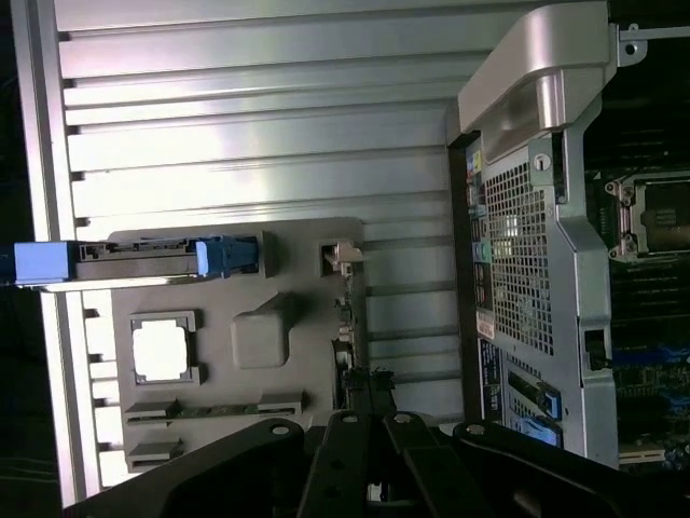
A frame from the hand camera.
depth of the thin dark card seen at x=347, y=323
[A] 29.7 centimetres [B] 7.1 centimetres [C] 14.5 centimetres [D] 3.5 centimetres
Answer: [A]
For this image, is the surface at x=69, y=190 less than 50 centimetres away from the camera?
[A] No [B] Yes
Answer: [B]
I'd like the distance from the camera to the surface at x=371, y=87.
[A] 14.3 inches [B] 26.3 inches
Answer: [A]
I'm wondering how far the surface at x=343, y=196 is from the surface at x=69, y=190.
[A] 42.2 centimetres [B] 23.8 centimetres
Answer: [B]
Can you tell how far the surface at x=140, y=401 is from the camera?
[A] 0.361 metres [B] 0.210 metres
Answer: [A]
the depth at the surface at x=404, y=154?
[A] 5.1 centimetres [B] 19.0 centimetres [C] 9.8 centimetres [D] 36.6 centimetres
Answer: [D]
